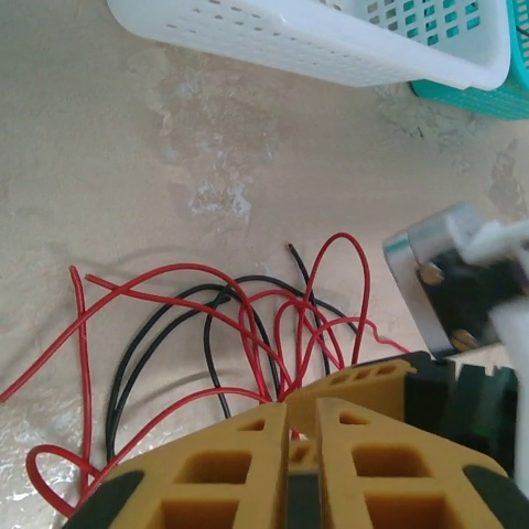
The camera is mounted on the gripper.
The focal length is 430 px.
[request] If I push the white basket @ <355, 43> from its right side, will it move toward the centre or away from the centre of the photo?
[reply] toward the centre
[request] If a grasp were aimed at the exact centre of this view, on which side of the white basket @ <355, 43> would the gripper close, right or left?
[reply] left
